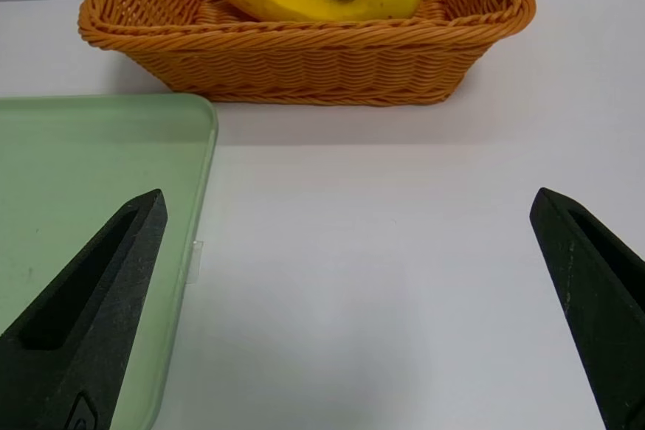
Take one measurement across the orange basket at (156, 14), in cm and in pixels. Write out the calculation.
Physical size: about 27.2 cm
Edges: (80, 30), (519, 30)
Size in pixels = 519 - 80 = 439 px
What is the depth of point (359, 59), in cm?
31.3
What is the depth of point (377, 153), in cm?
34.6
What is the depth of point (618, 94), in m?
0.363
